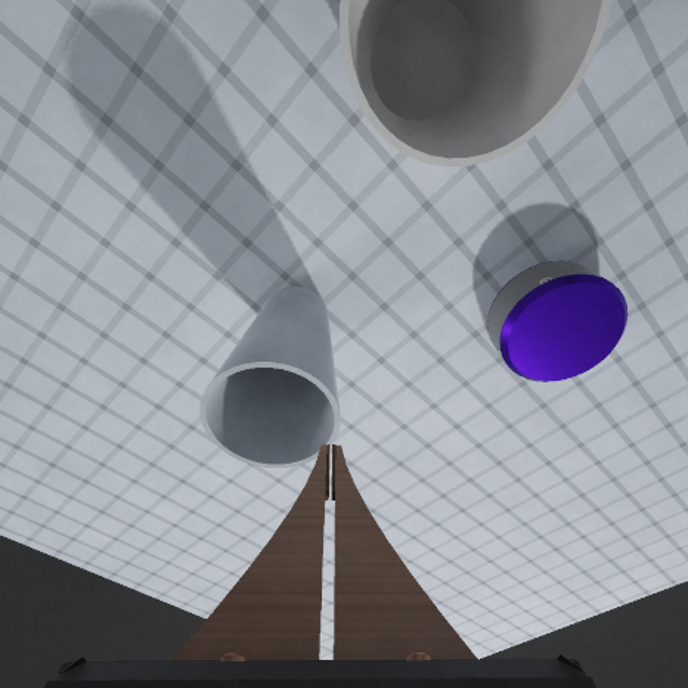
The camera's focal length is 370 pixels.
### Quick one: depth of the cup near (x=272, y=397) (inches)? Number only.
9.4

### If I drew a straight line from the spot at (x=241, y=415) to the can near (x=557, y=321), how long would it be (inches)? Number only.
8.3

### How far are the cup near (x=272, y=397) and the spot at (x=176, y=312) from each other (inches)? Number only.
4.3

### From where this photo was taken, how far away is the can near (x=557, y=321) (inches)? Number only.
9.7

